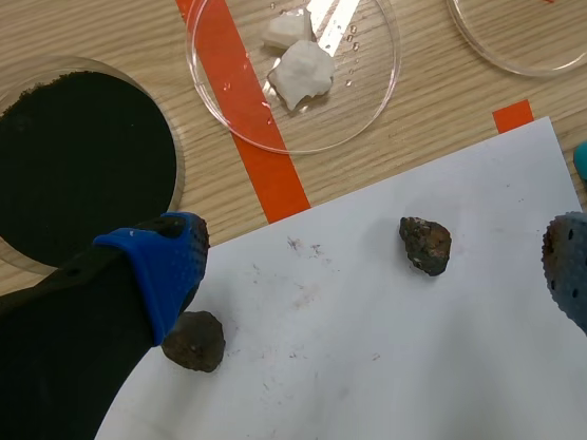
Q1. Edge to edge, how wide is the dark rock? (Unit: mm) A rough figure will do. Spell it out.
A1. Twenty millimetres

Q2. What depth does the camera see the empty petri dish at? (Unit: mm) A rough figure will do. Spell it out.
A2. One hundred ninety-nine millimetres

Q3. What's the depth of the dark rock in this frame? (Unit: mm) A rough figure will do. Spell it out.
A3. One hundred seventy-three millimetres

